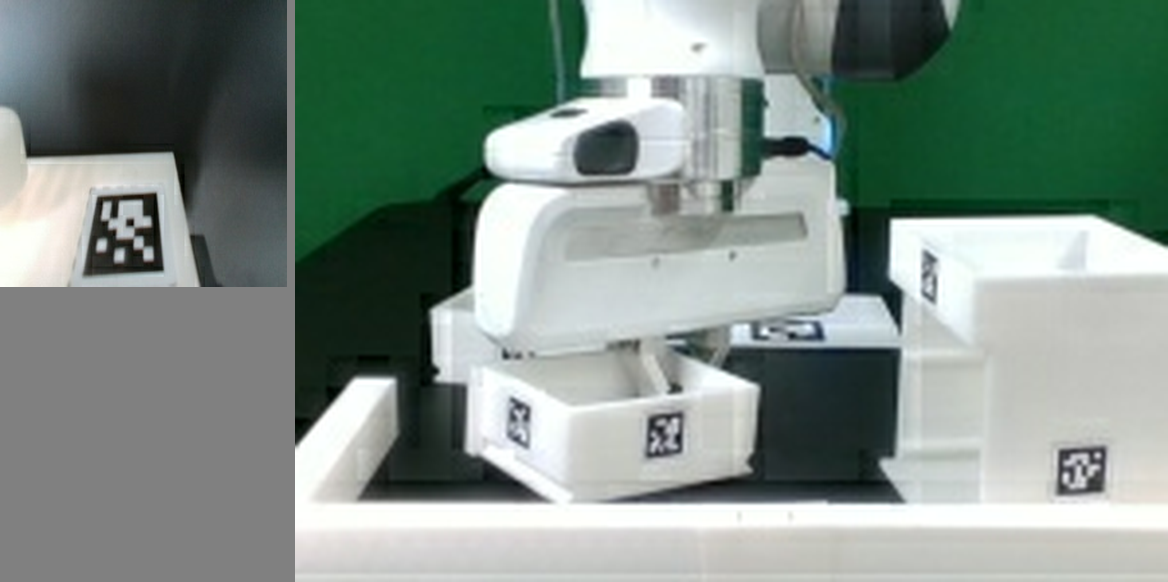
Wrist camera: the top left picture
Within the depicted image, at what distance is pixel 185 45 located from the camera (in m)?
0.075

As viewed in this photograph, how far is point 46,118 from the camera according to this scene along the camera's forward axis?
0.084m

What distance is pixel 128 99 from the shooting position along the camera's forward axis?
8.1 cm

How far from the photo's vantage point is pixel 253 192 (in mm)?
87

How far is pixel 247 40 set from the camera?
0.073 metres

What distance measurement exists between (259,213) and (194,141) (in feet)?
0.116

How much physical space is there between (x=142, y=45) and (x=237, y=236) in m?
0.064

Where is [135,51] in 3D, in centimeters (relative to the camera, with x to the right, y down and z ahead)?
(-0.4, -1.9, 7.6)

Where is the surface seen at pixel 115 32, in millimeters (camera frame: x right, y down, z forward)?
(-11, -23, 75)

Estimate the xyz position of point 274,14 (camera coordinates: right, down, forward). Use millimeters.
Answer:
(45, -25, 71)

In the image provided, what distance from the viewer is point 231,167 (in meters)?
0.085

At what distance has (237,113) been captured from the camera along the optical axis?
79 millimetres

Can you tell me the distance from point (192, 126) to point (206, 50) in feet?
0.056

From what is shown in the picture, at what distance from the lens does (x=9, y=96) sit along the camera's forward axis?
8.3cm

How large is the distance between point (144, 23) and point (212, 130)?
3.6 cm

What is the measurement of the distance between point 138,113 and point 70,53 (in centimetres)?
2.9

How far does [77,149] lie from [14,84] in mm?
28

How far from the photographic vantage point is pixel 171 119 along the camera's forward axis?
81 mm
